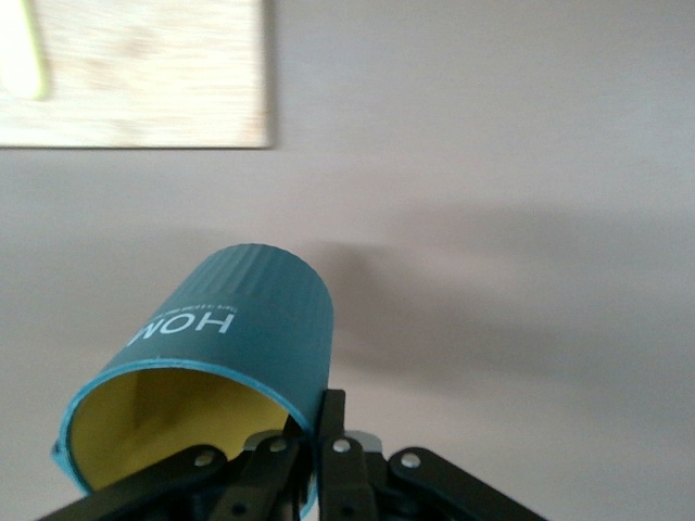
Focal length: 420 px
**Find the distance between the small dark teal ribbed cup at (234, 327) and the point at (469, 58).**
22.8 centimetres.

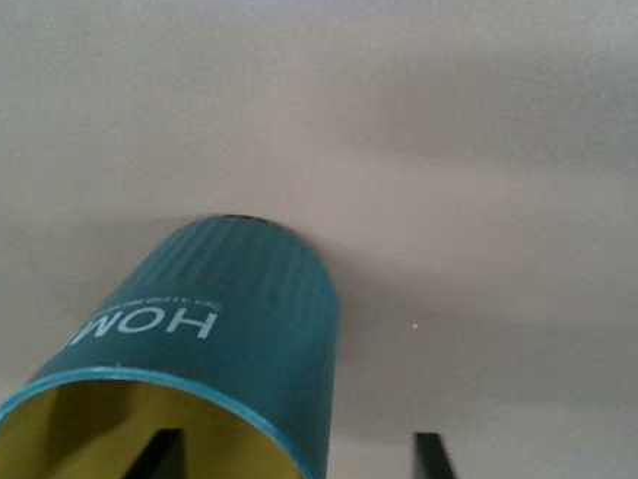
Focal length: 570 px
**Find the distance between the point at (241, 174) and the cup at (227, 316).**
6.8 centimetres.

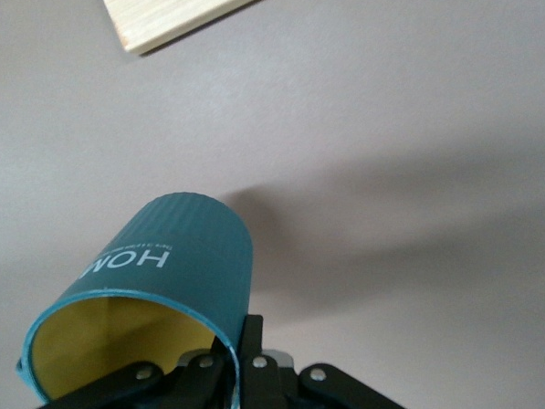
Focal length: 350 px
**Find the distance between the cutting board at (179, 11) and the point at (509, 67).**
21.8 centimetres.

